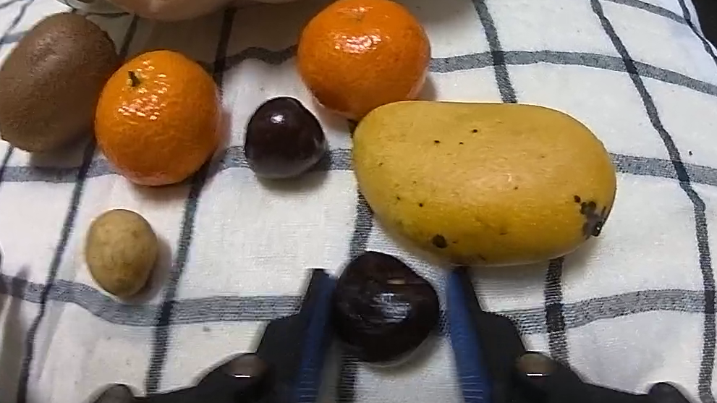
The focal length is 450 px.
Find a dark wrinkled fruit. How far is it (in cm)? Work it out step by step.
Location: (387, 307)
Edges: (344, 270), (418, 345)
Size in the image = sqrt((418 - 344)^2 + (345 - 270)^2) = 105 px
Real size ≈ 2.7 cm
Depth = focal length * real size / size in the image = 450 * 2.7 / 105 = 11.6 cm
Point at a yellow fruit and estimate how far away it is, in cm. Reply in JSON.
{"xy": [480, 183], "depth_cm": 10.9}
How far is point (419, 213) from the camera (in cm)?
11.2
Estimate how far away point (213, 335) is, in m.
0.120
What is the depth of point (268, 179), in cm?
14.9
